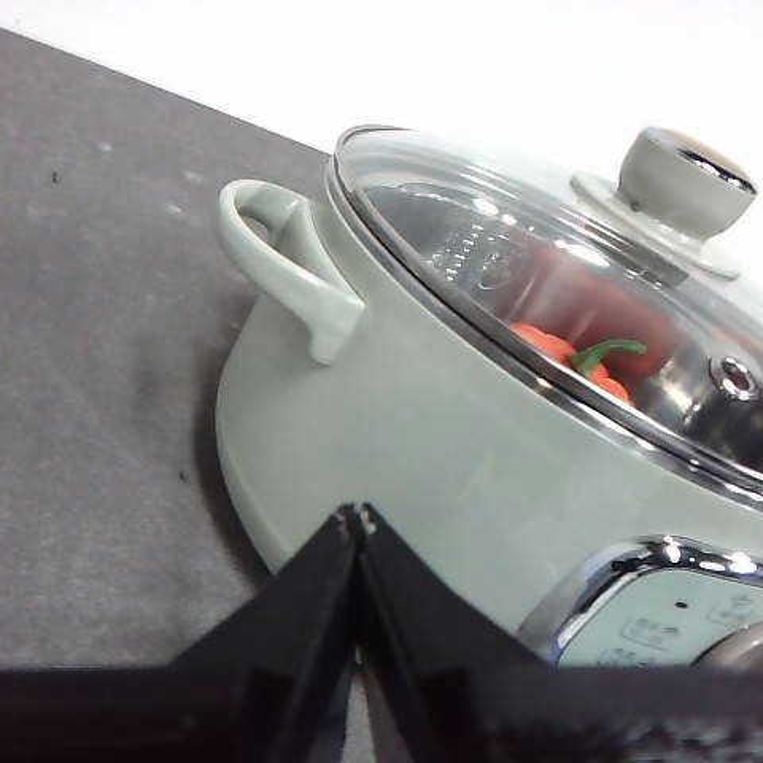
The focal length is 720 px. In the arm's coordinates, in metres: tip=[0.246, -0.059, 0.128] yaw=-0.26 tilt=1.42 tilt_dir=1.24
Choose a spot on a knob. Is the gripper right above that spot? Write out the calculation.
Knob: at (687, 175)
Spot straight below the gripper: below the image
Gap right in the image ~ 0.090 m
Gap up in the image ~ 0.144 m
Image right, in the arm's axes = (cos(yaw), sin(yaw)) = (cos(-0.26), sin(-0.26)) = (0.966, -0.257)
Image up, in the arm's axes = (-sin(yaw), cos(yaw)) = (0.257, 0.966)
Move = gap right * image right + gap up * image up = 0.090 * (0.966, -0.257) + 0.144 * (0.257, 0.966) = (0.124, 0.116) m
Target = tip + move = (0.246, -0.059) + (0.124, 0.116) = (0.370, 0.057) m
Length of the move = sqrt(0.124**2 + 0.116**2) = 0.170 m
Lined up (within 0.02 m)? 0.170 >= 0.02, so no
